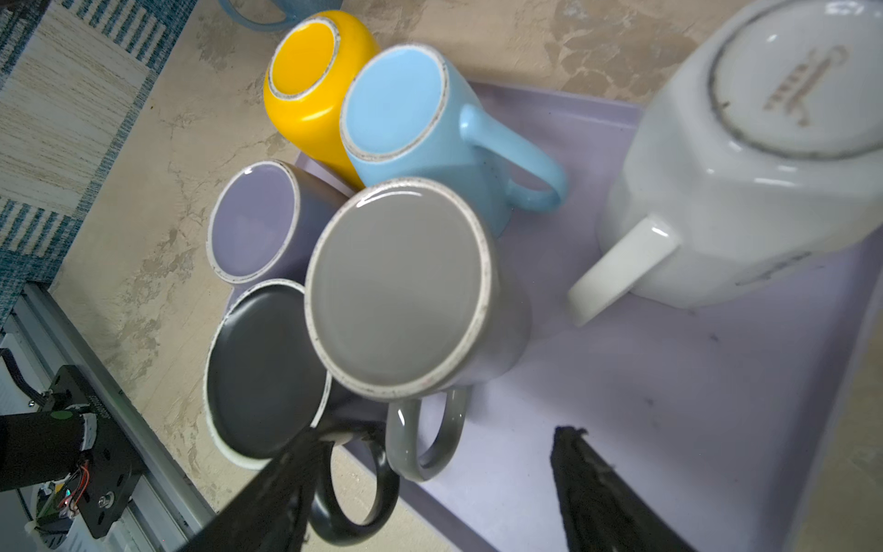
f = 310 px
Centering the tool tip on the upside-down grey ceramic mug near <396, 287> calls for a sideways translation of 1.3 centimeters to the left.
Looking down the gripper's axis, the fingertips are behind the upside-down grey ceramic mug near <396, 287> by 3.6 centimeters.
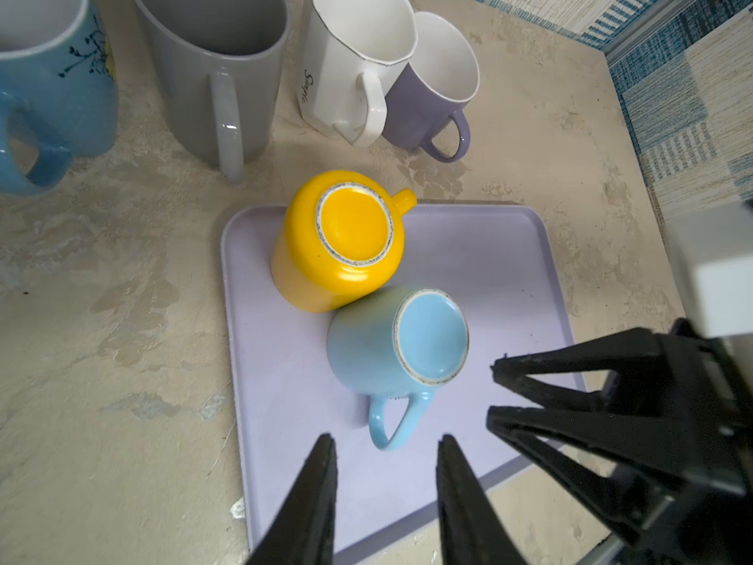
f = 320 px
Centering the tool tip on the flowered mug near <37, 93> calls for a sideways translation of 17.4 centimeters to the left.
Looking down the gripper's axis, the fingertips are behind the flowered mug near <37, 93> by 11.6 centimeters.
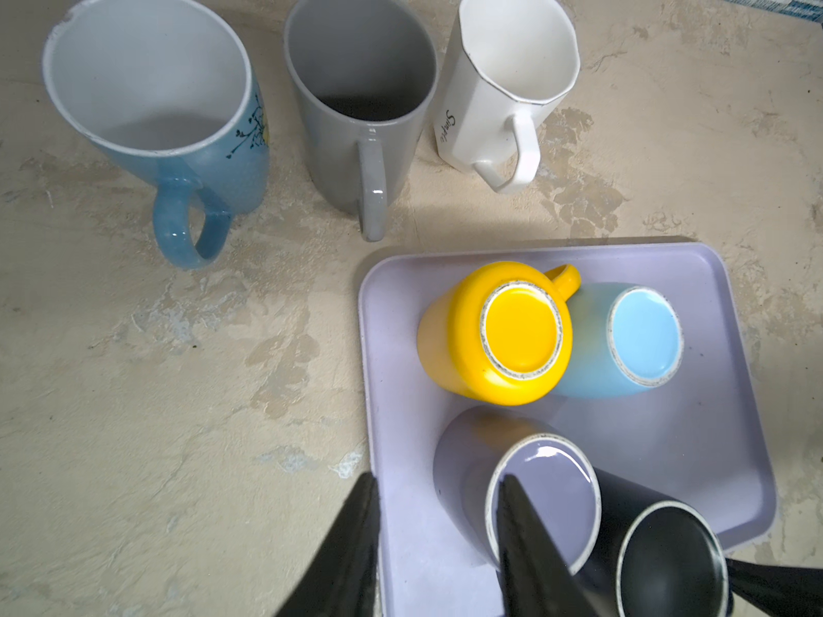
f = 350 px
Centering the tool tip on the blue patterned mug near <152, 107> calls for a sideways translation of 17.8 centimeters to the left.
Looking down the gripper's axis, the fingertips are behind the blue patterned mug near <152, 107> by 17.8 centimeters.
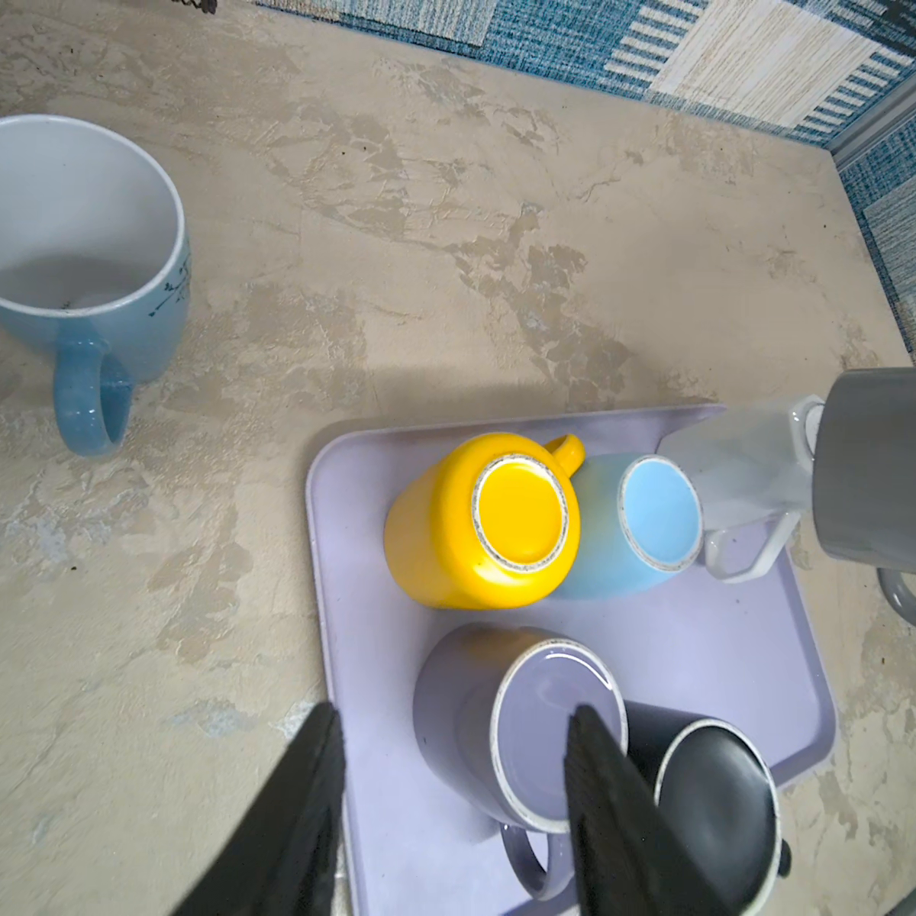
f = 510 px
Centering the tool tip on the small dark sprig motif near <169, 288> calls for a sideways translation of 12.2 centimeters to the left.
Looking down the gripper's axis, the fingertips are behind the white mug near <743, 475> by 22.7 centimeters.
